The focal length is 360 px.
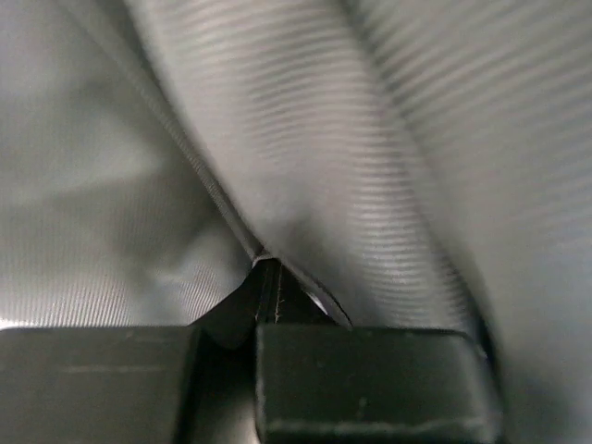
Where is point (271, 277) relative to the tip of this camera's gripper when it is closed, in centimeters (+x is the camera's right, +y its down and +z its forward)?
(0.0, 0.0, -3.2)

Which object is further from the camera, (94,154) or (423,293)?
(94,154)

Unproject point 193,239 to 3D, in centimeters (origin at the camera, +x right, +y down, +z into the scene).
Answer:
(-3.4, 0.5, 12.9)

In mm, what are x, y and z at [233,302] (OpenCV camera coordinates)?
(-15, 20, 96)

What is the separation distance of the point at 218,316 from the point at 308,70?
6.0 cm

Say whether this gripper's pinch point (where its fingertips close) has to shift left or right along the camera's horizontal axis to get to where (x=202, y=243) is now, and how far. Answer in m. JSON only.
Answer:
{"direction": "left", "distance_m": 0.026}

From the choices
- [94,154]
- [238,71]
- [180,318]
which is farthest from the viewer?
[180,318]

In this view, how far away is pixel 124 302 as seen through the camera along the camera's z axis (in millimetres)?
126

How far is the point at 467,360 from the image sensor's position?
31 mm

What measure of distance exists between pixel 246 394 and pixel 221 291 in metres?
0.08

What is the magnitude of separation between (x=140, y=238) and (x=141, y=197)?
0.01m

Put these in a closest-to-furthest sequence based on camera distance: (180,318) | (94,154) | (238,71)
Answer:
(238,71)
(94,154)
(180,318)

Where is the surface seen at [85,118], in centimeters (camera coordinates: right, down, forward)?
(-6.2, -3.2, 10.9)

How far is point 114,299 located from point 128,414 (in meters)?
0.11

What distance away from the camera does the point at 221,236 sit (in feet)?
0.43

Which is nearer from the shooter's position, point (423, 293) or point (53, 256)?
point (423, 293)

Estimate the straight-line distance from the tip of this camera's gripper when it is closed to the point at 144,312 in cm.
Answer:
5.2

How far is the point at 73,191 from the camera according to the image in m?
0.12

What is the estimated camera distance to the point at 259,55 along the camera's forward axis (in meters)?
0.08

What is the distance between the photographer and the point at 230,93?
0.09 metres

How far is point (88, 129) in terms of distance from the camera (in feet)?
0.36

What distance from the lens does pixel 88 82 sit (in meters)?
0.11

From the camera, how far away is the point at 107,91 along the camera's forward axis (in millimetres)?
108

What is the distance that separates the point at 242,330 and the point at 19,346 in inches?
1.84

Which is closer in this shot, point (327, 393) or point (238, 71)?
point (327, 393)

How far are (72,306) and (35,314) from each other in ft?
0.04
